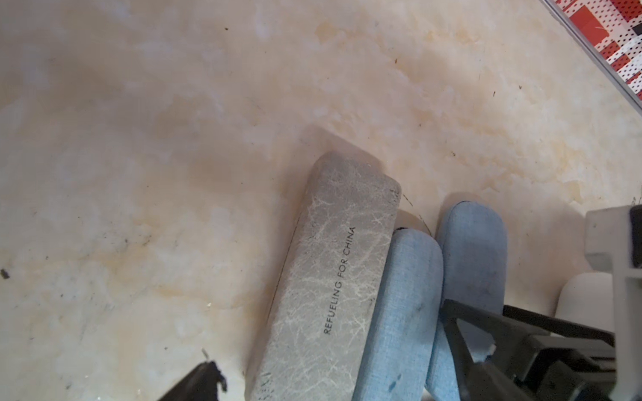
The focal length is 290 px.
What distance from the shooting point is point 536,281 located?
0.974ft

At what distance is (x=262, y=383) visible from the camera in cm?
16.0

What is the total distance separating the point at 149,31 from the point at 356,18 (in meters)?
0.16

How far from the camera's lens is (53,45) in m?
0.18

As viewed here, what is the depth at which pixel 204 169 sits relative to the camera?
0.20 meters

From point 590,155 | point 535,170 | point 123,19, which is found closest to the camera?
point 123,19

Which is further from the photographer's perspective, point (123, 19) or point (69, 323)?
point (123, 19)

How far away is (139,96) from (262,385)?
180 millimetres

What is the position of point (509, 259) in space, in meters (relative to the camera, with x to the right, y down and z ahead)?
(0.198, 0.058, 0.286)

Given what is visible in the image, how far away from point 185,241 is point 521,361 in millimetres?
201

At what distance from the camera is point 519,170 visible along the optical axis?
1.012 ft

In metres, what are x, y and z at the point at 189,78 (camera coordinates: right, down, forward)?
(-0.087, -0.075, 0.202)

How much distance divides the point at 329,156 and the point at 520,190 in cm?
24.2

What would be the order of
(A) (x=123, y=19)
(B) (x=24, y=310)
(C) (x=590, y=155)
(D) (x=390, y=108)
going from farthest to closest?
(C) (x=590, y=155), (D) (x=390, y=108), (A) (x=123, y=19), (B) (x=24, y=310)

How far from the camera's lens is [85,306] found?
0.17 m

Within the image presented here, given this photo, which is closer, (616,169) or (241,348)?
(241,348)

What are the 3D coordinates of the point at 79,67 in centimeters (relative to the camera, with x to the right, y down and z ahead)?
(-14.0, -7.2, 18.2)

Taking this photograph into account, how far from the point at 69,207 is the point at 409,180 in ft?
0.78

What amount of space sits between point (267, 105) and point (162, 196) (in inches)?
3.62

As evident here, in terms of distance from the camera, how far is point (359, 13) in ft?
0.85

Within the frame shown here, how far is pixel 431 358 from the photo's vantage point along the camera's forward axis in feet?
0.70

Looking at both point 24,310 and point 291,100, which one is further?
point 291,100

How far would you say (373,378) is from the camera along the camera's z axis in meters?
0.18
